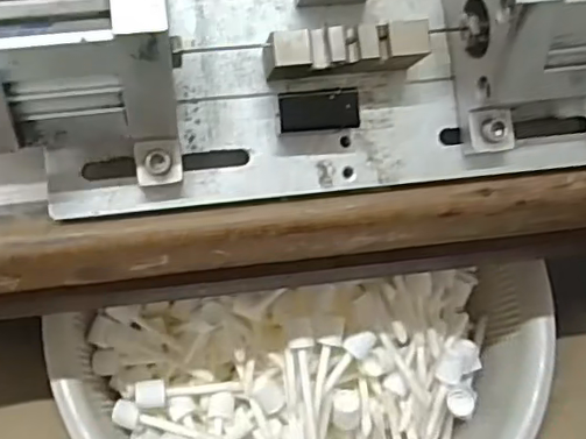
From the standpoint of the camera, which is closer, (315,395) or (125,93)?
(125,93)

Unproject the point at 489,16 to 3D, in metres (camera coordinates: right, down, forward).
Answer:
(0.083, -0.087, 0.279)

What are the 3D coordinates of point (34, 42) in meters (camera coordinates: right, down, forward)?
(-0.095, -0.065, 0.229)

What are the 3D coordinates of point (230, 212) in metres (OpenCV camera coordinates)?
(-0.030, -0.004, 0.312)

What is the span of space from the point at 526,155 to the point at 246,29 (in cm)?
15.0

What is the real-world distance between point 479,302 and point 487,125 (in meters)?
0.27

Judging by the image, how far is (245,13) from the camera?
0.31m

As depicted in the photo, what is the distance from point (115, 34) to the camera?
9.15 inches

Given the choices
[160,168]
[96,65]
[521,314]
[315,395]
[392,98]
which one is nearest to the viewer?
[96,65]

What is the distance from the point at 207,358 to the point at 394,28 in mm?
293

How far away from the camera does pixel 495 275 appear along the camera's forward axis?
53.1cm

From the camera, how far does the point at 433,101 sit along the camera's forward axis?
32.2cm

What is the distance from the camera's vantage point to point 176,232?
1.006 ft

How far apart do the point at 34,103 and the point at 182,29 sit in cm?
8.5

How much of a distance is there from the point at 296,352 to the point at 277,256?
0.422ft

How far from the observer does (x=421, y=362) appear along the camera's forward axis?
495 millimetres

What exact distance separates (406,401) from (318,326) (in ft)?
0.28

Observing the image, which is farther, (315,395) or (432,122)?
(315,395)

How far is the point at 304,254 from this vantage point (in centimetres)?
35.4

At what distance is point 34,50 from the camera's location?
233mm

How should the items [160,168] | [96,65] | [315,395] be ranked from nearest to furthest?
[96,65] → [160,168] → [315,395]

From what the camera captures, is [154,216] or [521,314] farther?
[521,314]

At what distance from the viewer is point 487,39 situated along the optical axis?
285 millimetres
